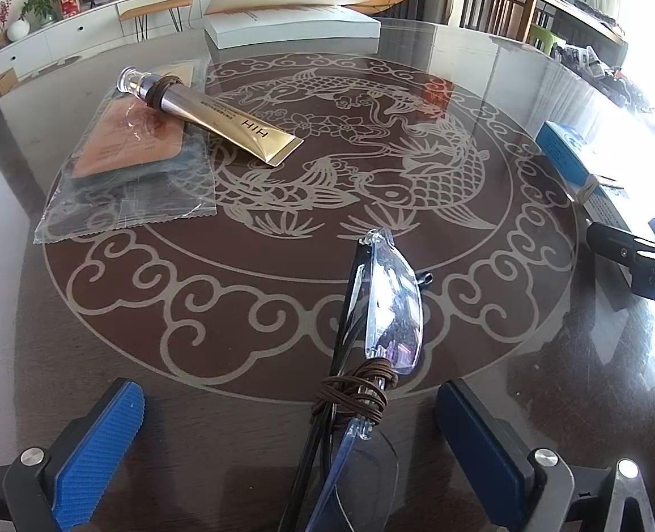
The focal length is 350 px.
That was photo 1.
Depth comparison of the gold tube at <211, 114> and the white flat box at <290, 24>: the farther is the white flat box.
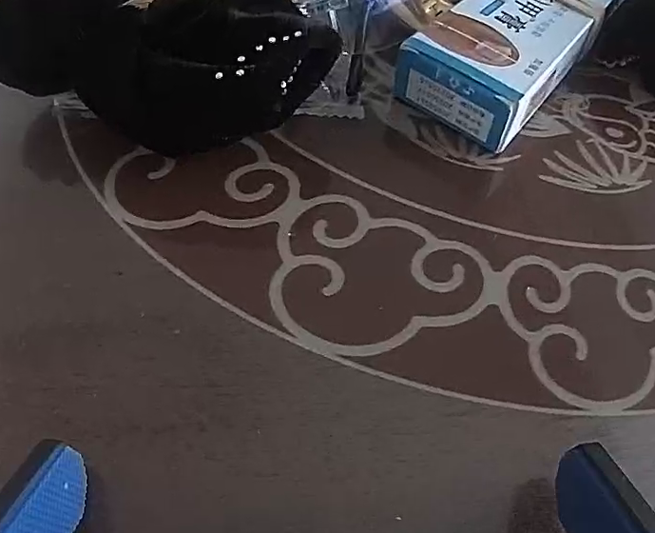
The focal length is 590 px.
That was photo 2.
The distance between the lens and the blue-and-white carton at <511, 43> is 17 cm.
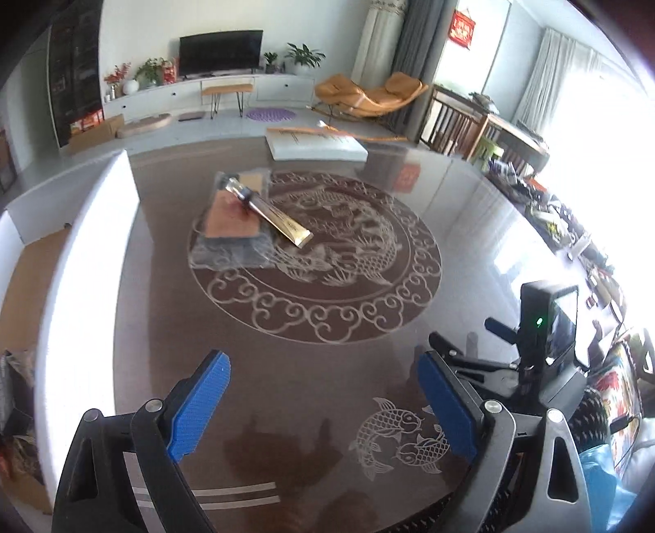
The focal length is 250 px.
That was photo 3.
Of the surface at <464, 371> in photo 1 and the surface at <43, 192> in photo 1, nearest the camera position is the surface at <464, 371> in photo 1.
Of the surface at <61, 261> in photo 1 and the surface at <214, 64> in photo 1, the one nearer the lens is the surface at <61, 261> in photo 1.
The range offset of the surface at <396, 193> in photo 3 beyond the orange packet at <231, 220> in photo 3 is 14 cm.
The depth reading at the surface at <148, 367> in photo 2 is 13 cm.
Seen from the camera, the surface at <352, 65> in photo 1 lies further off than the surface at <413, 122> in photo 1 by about 7 cm.
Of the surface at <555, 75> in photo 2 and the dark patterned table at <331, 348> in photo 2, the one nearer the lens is the dark patterned table at <331, 348> in photo 2.
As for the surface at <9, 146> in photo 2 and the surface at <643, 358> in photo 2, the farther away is the surface at <9, 146> in photo 2.
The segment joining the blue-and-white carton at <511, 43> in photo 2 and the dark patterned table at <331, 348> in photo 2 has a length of 12 cm.
